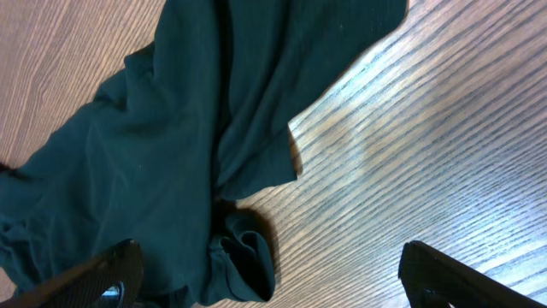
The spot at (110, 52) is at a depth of 252 mm.
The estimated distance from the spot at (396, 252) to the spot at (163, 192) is 201 mm.
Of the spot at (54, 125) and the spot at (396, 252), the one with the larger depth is the spot at (54, 125).
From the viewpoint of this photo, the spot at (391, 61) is 169 mm away.
